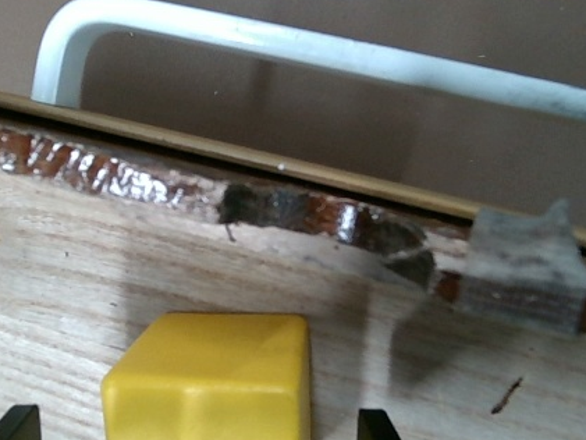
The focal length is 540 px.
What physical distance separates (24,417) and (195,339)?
0.050 metres

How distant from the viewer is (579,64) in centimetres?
26.5

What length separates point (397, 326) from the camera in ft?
0.567

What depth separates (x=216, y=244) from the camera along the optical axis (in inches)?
6.77

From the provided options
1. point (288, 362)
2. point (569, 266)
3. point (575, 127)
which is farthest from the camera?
point (575, 127)

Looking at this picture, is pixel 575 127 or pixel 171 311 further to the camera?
pixel 575 127

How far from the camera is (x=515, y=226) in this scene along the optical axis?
10.6cm

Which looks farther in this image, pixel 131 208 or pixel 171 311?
pixel 171 311

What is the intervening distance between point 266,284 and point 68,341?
0.074 meters

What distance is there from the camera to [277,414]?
130 millimetres

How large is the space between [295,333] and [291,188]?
6.8 cm

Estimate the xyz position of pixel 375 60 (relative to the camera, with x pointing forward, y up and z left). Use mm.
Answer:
(126, 37, -19)

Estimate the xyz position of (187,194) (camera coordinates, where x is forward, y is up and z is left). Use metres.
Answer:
(0.100, 0.005, 0.020)

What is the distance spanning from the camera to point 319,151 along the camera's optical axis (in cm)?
28.5

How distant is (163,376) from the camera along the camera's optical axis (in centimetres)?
13.2

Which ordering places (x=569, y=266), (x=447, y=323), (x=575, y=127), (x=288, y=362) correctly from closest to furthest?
(x=569, y=266), (x=288, y=362), (x=447, y=323), (x=575, y=127)

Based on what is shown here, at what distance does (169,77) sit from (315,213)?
0.205m

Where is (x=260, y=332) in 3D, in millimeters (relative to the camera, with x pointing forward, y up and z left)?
(160, -33, 10)

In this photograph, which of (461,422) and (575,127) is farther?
(575,127)

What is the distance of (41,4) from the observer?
28.1cm

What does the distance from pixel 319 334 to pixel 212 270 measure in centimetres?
4.0

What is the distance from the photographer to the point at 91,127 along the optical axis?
12.6 centimetres

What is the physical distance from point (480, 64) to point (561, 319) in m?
0.200
